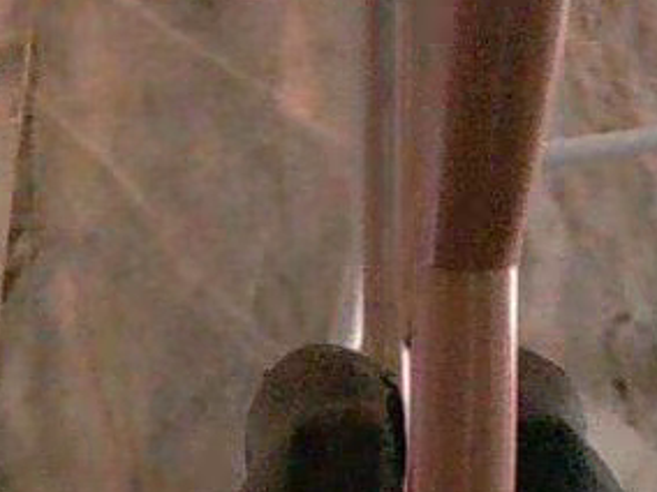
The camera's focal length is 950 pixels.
Is pixel [304, 467] set back farther from the camera than pixel [72, 280]?
No

How much distance lies between pixel [299, 241] and pixel [301, 460], point to point? [cm] No need to be exact. Tell me briefly.
Between pixel [299, 241] and pixel [301, 460], the distance is 73 cm.

Distance of pixel [21, 361] from the lens? [cm] No need to be exact. Tell me briefly.
The camera's distance to pixel [21, 361] comes out to 75 cm.

How far is pixel [301, 460] from me, looking through this camera? [cm] No need to be exact. Tell me briefly.
The camera sees pixel [301, 460] at a depth of 7 cm.

For this image, determine the depth of pixel [17, 412]. [cm] No need to be exact. Answer in a sentence.
In this image, the depth of pixel [17, 412] is roughly 73 cm.

How much distance separates the camera from pixel [299, 241]? [cm] No need to be exact. Tell me briefly.
The distance between the lens and pixel [299, 241] is 80 cm.

From where this photo was taken, how far away is pixel [195, 282]? [cm] No need to be exact. Tell me briefly.
The photo places pixel [195, 282] at a depth of 78 cm.

